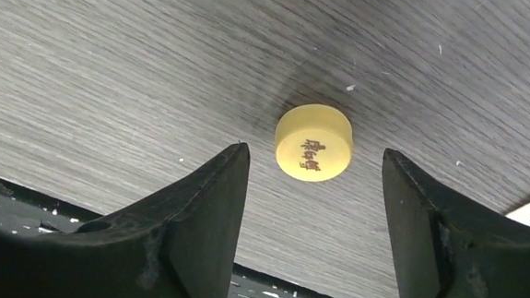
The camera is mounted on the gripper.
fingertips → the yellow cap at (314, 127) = 14 millimetres.
